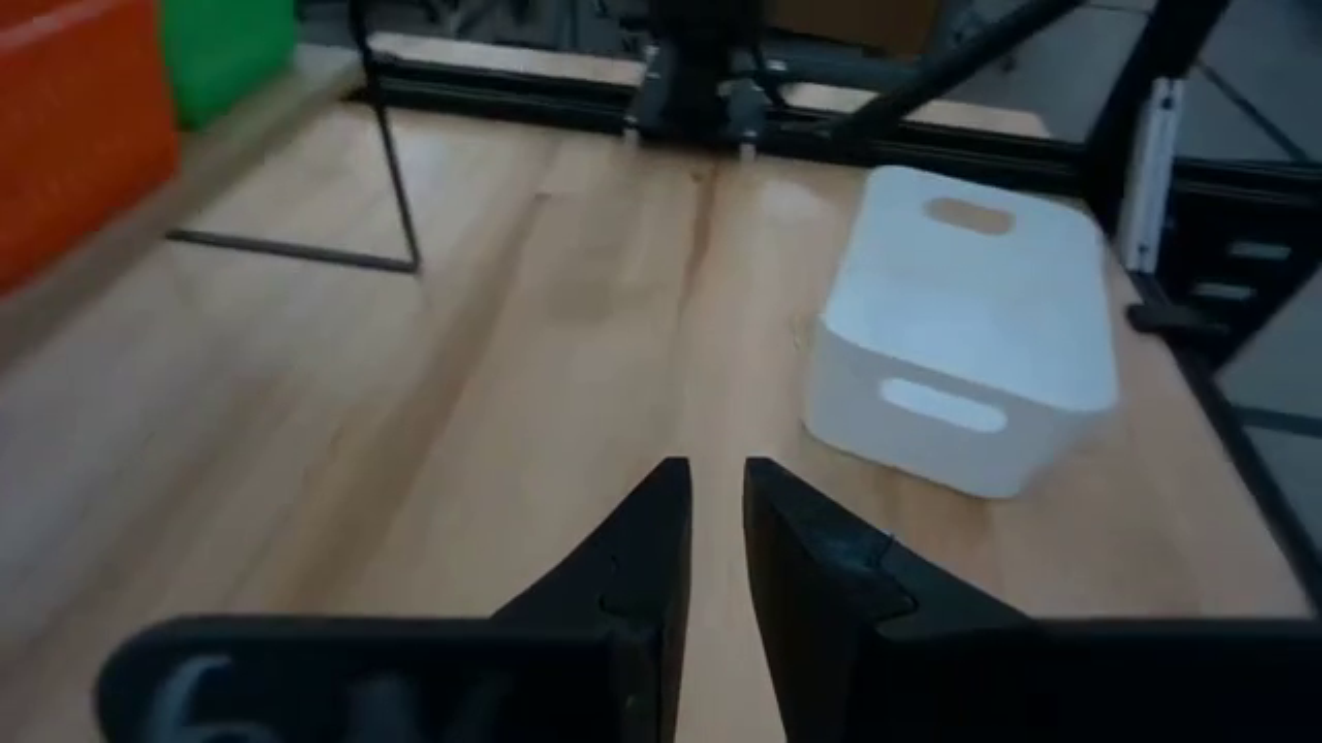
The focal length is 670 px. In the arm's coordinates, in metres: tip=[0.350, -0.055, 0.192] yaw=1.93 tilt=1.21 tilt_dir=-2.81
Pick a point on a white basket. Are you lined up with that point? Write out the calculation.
White basket: pixel (961, 372)
Spot straight below the gripper: below the image
Error right in the image ~ 0.133 m
Error up in the image ~ 0.165 m
Image right, in the arm's axes = (cos(yaw), sin(yaw)) = (cos(1.93), sin(1.93)) = (-0.352, 0.936)
Image up, in the arm's axes = (-sin(yaw), cos(yaw)) = (-0.936, -0.352)
Move = error right * image right + error up * image up = 0.133 * (-0.352, 0.936) + 0.165 * (-0.936, -0.352) = (-0.201, 0.066) m
New position = tip + move = (0.350, -0.055) + (-0.201, 0.066) = (0.149, 0.011) m
Length of the move = sqrt((-0.201)**2 + 0.066**2) = 0.212 m
Lined up (within 0.02 m)? 0.212 >= 0.02, so no
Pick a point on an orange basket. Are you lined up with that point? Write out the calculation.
Orange basket: pixel (89, 141)
Spot straight below the gripper: below the image
Error right in the image ~ -0.204 m
Error up in the image ~ 0.150 m
Image right, in the arm's axes = (cos(yaw), sin(yaw)) = (cos(1.93), sin(1.93)) = (-0.352, 0.936)
Image up, in the arm's axes = (-sin(yaw), cos(yaw)) = (-0.936, -0.352)
Move = error right * image right + error up * image up = -0.204 * (-0.352, 0.936) + 0.150 * (-0.936, -0.352) = (-0.069, -0.244) m
New position = tip + move = (0.350, -0.055) + (-0.069, -0.244) = (0.281, -0.299) m
Length of the move = sqrt((-0.069)**2 + (-0.244)**2) = 0.254 m
Lined up (within 0.02 m)? 0.254 >= 0.02, so no
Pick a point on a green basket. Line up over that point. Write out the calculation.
Green basket: pixel (228, 38)
Spot straight below the gripper: below the image
Error right in the image ~ -0.204 m
Error up in the image ~ 0.248 m
Image right, in the arm's axes = (cos(yaw), sin(yaw)) = (cos(1.93), sin(1.93)) = (-0.352, 0.936)
Image up, in the arm's axes = (-sin(yaw), cos(yaw)) = (-0.936, -0.352)
Move = error right * image right + error up * image up = -0.204 * (-0.352, 0.936) + 0.248 * (-0.936, -0.352) = (-0.160, -0.278) m
New position = tip + move = (0.350, -0.055) + (-0.160, -0.278) = (0.190, -0.333) m
Length of the move = sqrt((-0.160)**2 + (-0.278)**2) = 0.321 m
Already lined up (within 0.02 m)? 0.321 >= 0.02, so no
